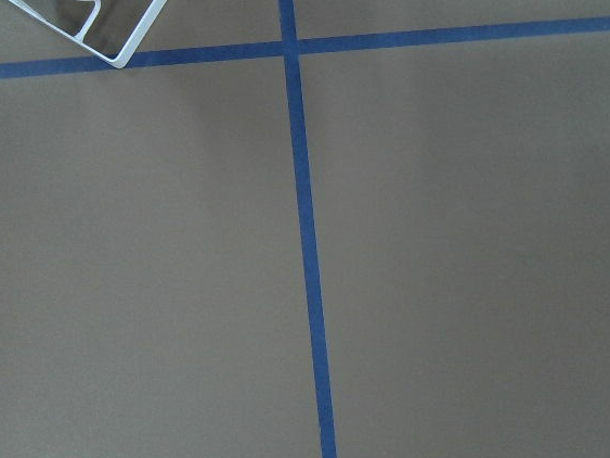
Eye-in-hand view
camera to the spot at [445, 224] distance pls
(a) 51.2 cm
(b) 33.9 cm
(b)
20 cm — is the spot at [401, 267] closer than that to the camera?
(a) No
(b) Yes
(a)
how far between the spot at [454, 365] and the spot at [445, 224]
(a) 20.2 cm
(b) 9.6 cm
(b)
